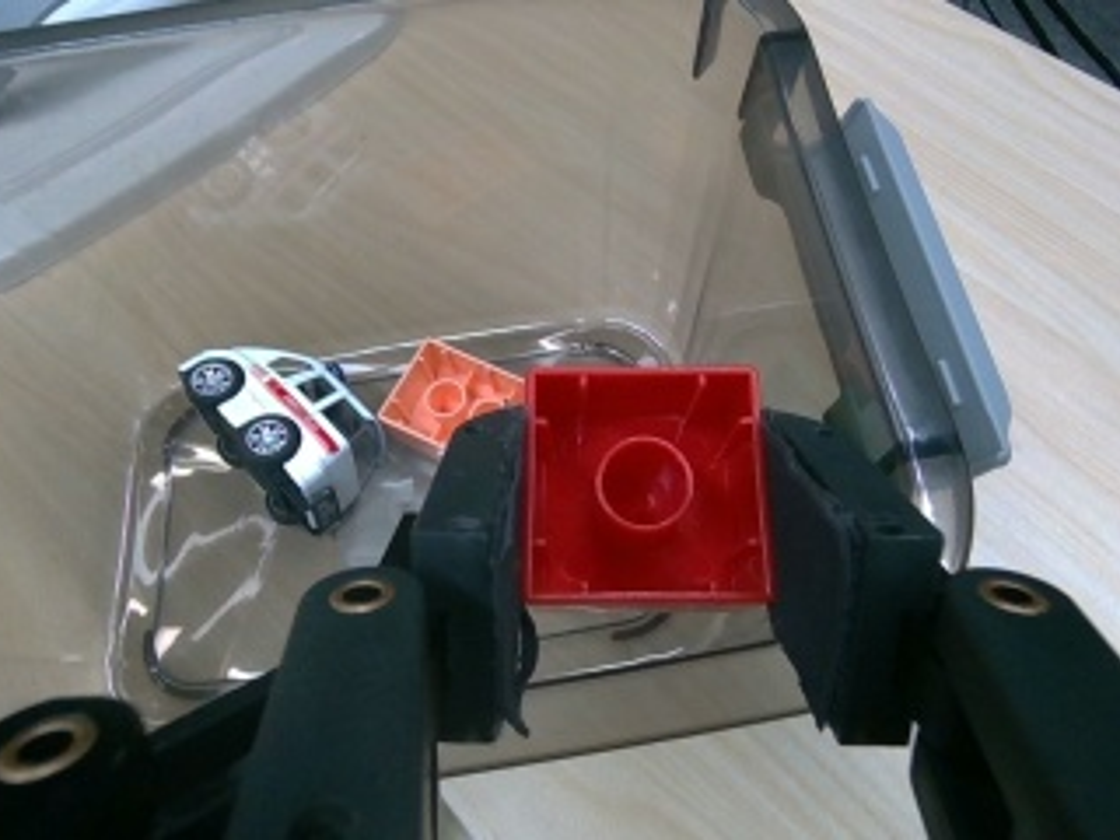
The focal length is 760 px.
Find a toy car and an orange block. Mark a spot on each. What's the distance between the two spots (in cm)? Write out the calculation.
Toy car: pixel (281, 411), depth ≈ 22.3 cm
Orange block: pixel (449, 390), depth ≈ 24.5 cm
Gap across the image ≈ 4.6 cm
Depth gap = 24.5 - 22.3 = 2.2 cm
Straight-line distance = √(gap across the image² + depth gap²) = √(4.6² + 2.2²) = 5.1 cm
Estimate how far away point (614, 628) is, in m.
0.23
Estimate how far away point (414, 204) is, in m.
0.31
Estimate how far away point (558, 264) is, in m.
0.29
